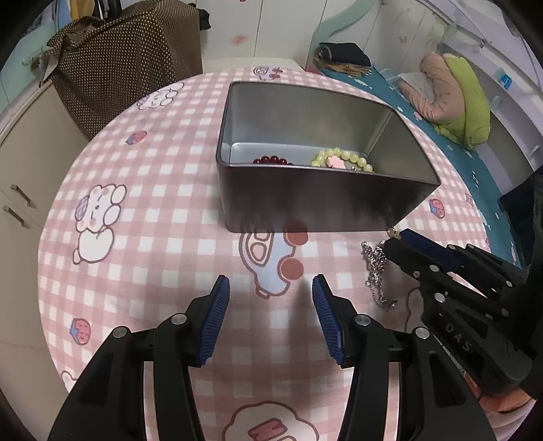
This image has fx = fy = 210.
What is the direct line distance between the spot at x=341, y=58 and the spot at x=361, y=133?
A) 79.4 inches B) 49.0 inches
B
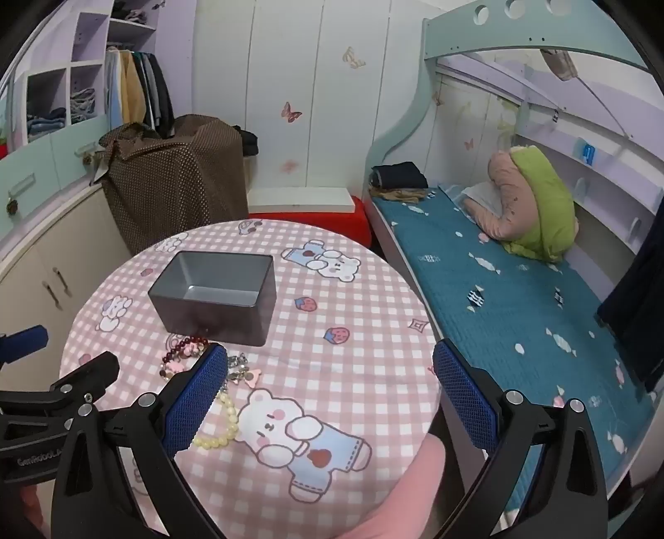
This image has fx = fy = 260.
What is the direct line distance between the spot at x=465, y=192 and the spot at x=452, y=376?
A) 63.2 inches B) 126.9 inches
A
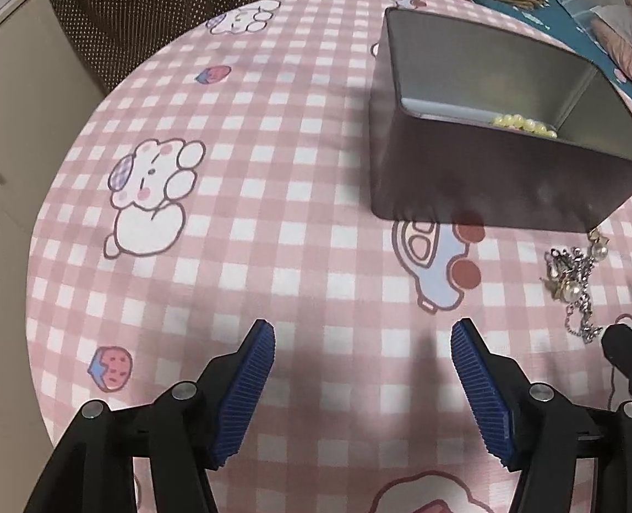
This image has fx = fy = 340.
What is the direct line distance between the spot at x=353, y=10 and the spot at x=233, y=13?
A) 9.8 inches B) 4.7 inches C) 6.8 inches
B
